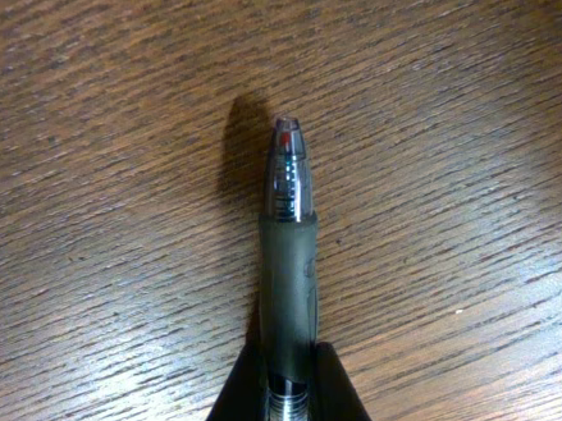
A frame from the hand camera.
Operator: So how far away from us is the spot at pixel x=287, y=356 in this picture? Use a full sentence.
Robot: Looking through the camera, the spot at pixel x=287, y=356 is about 3.3 in away.
Operator: Estimate how far the spot at pixel x=119, y=262 lies from the spot at pixel x=112, y=149 in the physical scene. Use a full sentence.
Robot: The estimated distance from the spot at pixel x=119, y=262 to the spot at pixel x=112, y=149 is 0.9 in.
Operator: depth of the spot at pixel x=104, y=204
Use a full sentence.
Robot: From the look of it, the spot at pixel x=104, y=204 is 3.1 in from the camera.
Operator: How much is the distance from the spot at pixel x=341, y=273 to the spot at pixel x=104, y=204? Use a full sentence.
Robot: The distance from the spot at pixel x=341, y=273 to the spot at pixel x=104, y=204 is 1.9 in.
Operator: Estimate, in the real 3D scene, the distance from the spot at pixel x=91, y=334 to the spot at pixel x=287, y=356. Use a full sentence.
Robot: The spot at pixel x=91, y=334 and the spot at pixel x=287, y=356 sit about 1.7 in from each other.
Operator: Tell me the distance from the camera to the spot at pixel x=341, y=273. Use a full sentence.
Robot: Relative to the camera, the spot at pixel x=341, y=273 sits at a depth of 3.5 in.
Operator: Judge whether the spot at pixel x=31, y=277 lies more than 2 in away from the camera. (yes/no)
Robot: yes
